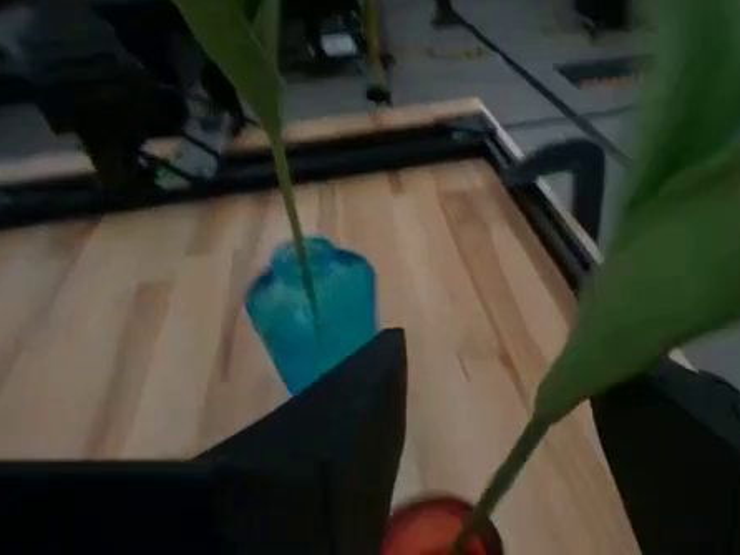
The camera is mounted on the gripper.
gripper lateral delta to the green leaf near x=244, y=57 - 0.075 meters left
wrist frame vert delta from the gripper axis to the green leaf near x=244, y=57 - 0.055 meters up
